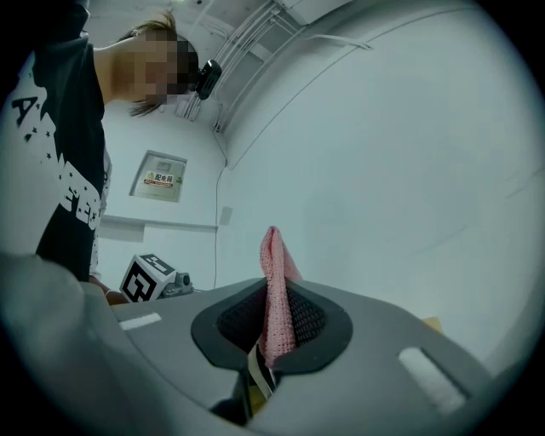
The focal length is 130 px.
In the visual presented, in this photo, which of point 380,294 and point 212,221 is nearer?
point 380,294

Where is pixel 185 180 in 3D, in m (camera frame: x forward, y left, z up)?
(1.135, 0.897, 0.340)

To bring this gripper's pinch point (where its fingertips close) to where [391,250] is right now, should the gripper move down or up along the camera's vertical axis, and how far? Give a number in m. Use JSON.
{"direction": "down", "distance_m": 0.067}

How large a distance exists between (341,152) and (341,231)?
35.2 cm

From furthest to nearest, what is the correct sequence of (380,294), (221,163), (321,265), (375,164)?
(221,163), (321,265), (375,164), (380,294)

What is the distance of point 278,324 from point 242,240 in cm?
99.3

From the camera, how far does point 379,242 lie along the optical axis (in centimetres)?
36.2

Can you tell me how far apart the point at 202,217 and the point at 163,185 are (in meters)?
0.514

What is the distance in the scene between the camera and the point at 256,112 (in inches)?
45.51

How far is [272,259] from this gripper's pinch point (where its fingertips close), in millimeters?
17

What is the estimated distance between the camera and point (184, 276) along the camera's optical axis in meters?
0.174

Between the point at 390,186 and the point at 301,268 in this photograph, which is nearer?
the point at 390,186

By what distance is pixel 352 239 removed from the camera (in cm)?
43.6

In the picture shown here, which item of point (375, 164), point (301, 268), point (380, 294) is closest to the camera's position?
point (380, 294)

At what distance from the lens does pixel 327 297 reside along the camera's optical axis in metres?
0.063

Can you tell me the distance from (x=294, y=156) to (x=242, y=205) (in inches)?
23.88

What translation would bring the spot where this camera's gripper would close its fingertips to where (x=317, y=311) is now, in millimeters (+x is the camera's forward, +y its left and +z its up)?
(-50, -30, 2)

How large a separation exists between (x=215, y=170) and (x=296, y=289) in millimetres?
1605

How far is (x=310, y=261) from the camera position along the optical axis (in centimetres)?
55.9

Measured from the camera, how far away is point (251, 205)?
980mm

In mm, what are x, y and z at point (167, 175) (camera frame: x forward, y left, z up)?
(1050, 1070, 389)

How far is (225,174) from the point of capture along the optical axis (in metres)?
1.376

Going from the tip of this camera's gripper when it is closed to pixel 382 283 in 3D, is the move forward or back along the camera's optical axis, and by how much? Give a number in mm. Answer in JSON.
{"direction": "forward", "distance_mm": 219}

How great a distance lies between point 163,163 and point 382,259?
5.960 feet

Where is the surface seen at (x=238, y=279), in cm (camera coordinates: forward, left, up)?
(100.3, 30.1, -55.6)

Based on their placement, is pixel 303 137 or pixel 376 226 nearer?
pixel 376 226

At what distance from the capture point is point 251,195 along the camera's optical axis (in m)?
0.999
